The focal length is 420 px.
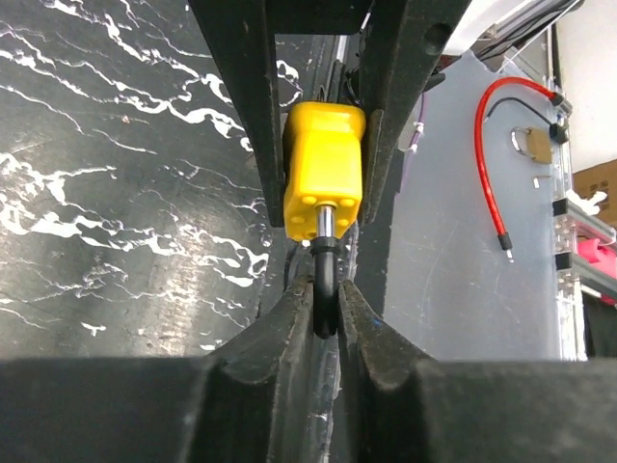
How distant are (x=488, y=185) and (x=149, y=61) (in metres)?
0.503

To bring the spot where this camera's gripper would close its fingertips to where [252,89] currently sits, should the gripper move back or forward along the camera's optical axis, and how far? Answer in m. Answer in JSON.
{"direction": "back", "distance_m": 0.024}

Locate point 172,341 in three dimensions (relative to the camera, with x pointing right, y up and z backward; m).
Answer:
(-0.115, -0.094, -0.358)

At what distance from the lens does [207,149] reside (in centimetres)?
41.8

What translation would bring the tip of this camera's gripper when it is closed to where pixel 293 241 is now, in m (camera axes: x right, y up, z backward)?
(-0.021, 0.008, -0.301)

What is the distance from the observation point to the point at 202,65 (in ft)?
1.436

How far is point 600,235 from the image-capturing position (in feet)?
2.611

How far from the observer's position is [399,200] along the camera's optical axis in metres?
0.543

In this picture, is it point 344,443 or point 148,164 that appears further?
point 344,443

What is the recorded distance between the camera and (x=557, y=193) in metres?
0.779

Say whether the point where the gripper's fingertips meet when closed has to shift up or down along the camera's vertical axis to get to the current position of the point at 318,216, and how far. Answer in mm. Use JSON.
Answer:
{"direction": "up", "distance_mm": 24}

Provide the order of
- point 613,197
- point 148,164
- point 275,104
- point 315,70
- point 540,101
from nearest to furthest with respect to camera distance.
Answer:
1. point 275,104
2. point 148,164
3. point 315,70
4. point 540,101
5. point 613,197

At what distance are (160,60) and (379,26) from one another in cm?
34.3

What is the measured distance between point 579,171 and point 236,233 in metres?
2.439

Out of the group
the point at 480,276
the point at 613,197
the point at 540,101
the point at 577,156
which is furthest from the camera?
the point at 577,156

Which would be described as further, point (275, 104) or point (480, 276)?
point (480, 276)

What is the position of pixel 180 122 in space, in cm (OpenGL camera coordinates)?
(-12.3, 10.6, -41.0)

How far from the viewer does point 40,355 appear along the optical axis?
1.015 ft

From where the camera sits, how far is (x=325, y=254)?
0.134 m

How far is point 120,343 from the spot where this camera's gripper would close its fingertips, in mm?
254

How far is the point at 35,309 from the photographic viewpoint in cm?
31.4

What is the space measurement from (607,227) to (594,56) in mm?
2254

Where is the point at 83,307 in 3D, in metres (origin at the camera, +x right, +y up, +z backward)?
(-0.174, -0.059, -0.330)

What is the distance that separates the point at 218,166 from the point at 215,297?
129mm

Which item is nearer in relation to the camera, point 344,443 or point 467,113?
point 344,443

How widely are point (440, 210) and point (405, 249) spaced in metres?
0.098

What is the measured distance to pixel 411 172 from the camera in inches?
22.38
